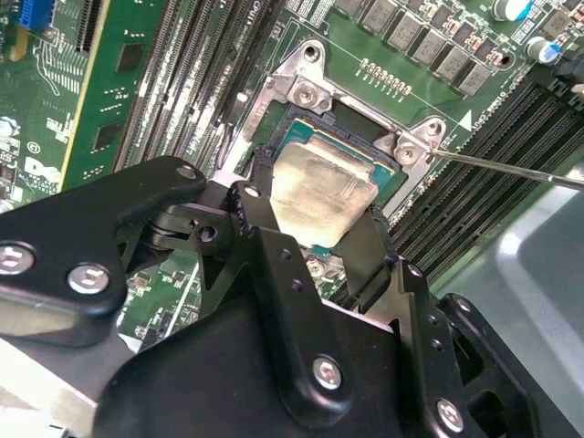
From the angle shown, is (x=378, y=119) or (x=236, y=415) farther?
(x=378, y=119)

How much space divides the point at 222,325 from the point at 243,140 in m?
0.092

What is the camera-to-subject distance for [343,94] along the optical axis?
0.429ft

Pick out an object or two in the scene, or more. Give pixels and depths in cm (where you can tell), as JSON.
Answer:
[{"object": "thin locking lever", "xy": [511, 170]}, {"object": "cpu", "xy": [321, 191], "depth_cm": 14.3}]

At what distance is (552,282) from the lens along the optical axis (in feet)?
0.467

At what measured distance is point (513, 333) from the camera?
14.6 cm

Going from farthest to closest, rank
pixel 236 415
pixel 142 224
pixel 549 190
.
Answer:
pixel 549 190
pixel 142 224
pixel 236 415

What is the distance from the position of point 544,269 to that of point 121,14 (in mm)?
177

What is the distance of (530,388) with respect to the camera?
8.8cm

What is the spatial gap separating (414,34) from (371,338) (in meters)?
0.100

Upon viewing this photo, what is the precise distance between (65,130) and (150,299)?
3.88 inches

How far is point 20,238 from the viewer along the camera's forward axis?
0.060 m

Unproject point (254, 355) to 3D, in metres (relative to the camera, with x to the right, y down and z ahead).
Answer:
(-0.007, 0.025, 0.066)

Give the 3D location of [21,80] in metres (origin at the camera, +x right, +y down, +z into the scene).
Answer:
(-0.100, -0.051, 0.134)

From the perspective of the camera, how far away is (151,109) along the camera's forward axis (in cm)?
13.6

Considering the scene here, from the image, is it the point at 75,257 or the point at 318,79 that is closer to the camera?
the point at 75,257

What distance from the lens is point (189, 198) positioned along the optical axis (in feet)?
0.326

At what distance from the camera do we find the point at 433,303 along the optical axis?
112 mm
